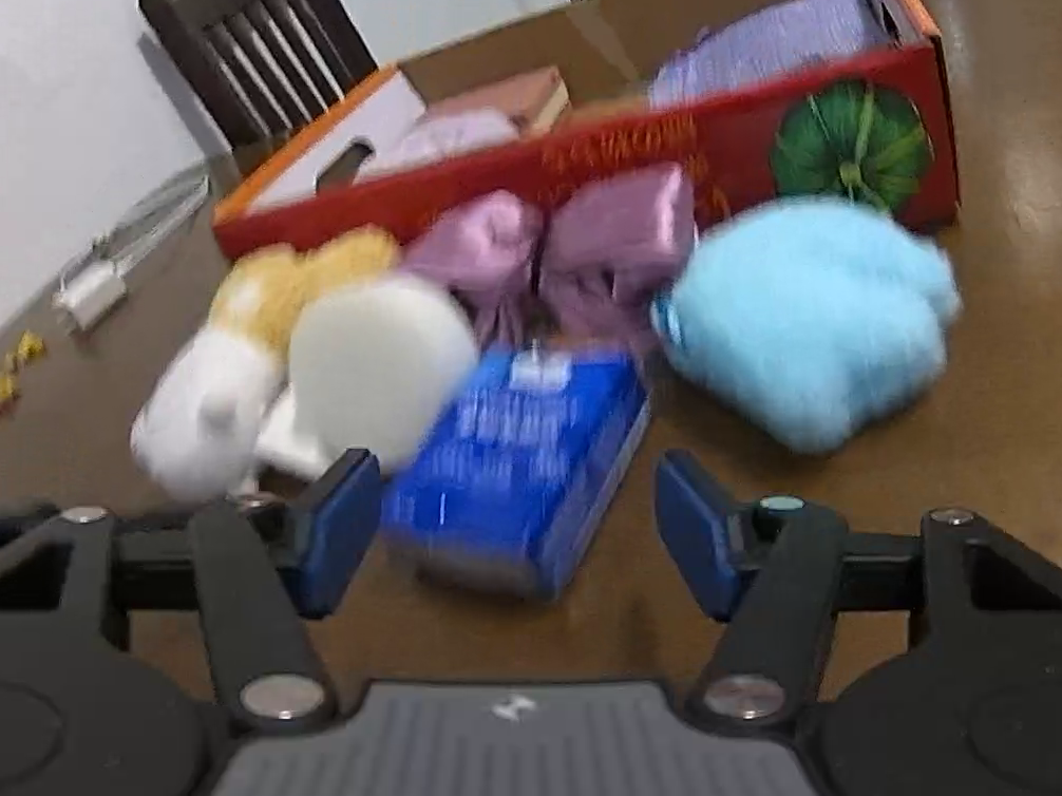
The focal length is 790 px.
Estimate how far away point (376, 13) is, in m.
1.422
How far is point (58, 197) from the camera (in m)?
0.783
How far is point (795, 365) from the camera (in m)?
0.192
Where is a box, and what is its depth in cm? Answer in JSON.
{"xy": [500, 504], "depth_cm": 19.6}
